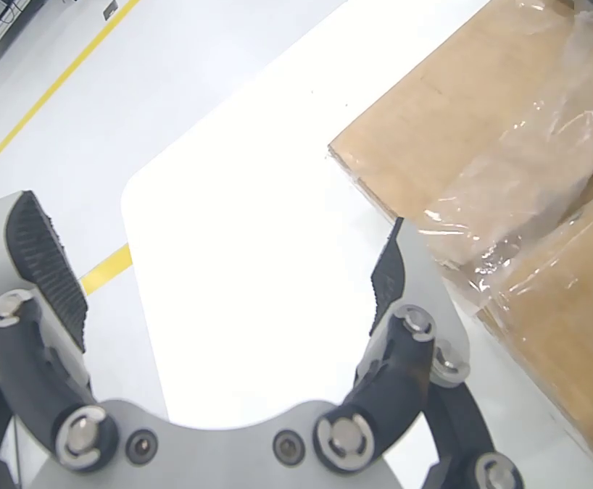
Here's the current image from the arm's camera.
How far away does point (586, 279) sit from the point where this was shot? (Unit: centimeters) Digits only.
19

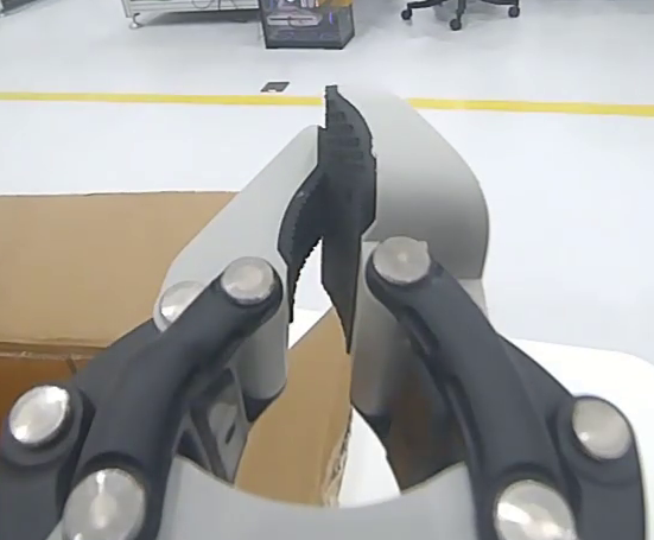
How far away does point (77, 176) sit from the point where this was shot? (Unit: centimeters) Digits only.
220

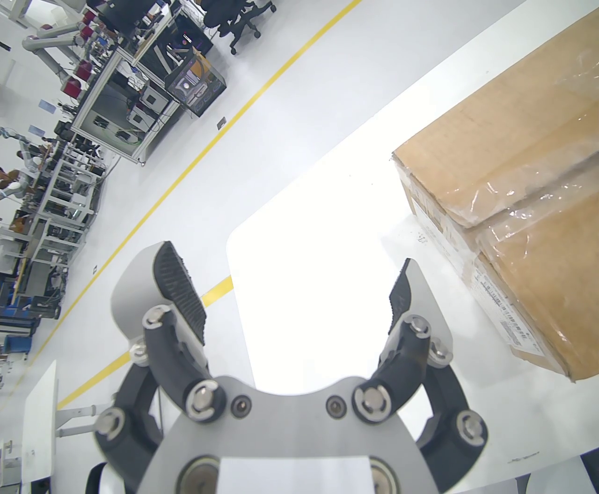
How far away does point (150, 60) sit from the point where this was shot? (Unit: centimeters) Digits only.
222

